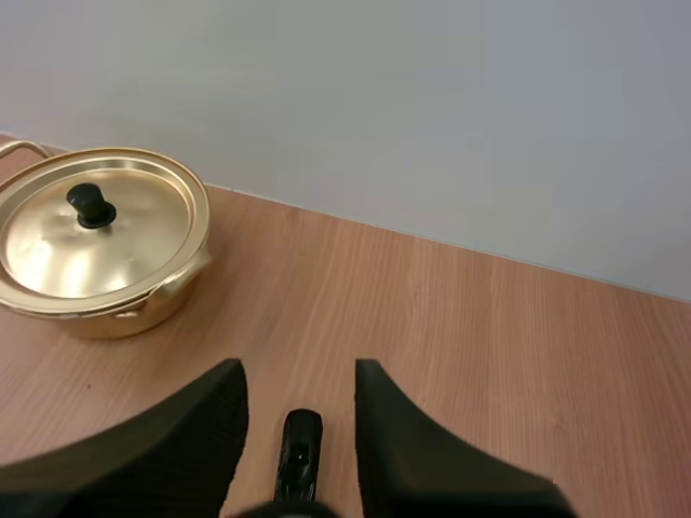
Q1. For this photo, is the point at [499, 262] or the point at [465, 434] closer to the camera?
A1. point at [465, 434]

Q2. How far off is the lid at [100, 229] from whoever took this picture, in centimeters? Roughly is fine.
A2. 31

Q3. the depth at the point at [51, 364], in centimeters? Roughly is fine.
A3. 32

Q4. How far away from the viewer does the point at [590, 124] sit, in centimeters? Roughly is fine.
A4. 31

